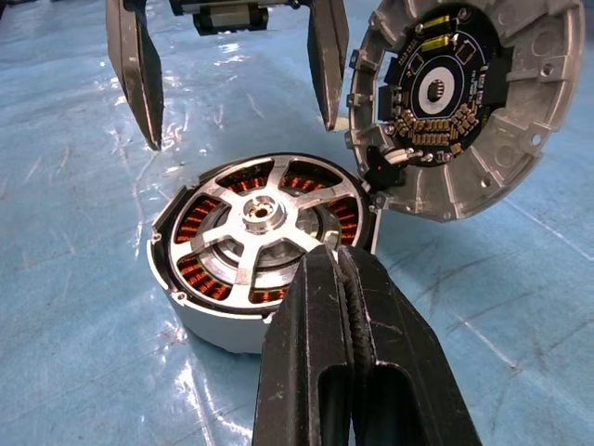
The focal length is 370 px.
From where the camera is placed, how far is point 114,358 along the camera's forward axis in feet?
0.460

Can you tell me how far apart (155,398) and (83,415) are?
0.024 metres

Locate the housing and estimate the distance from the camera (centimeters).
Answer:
(215, 327), 12.4 centimeters

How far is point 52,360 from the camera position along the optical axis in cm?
14.1

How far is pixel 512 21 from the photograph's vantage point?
3.90 inches

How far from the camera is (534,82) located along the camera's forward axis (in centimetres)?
9.6

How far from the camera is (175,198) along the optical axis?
15.8 centimetres

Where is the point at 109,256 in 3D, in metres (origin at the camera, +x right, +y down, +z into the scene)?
(-0.092, 0.015, 0.181)

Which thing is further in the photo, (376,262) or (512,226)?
(512,226)

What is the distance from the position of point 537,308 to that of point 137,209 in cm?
20.2

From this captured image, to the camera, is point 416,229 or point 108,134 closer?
point 416,229

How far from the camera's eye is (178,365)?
13.7 cm

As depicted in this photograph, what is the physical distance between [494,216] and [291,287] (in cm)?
14.9

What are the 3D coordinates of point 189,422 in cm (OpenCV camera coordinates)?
(-3.5, 6.5, 12.2)

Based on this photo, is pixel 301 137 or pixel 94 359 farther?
pixel 301 137

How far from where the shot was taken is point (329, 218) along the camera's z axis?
0.149m

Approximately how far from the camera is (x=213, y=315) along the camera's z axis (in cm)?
11.8

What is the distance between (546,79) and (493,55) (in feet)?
0.077
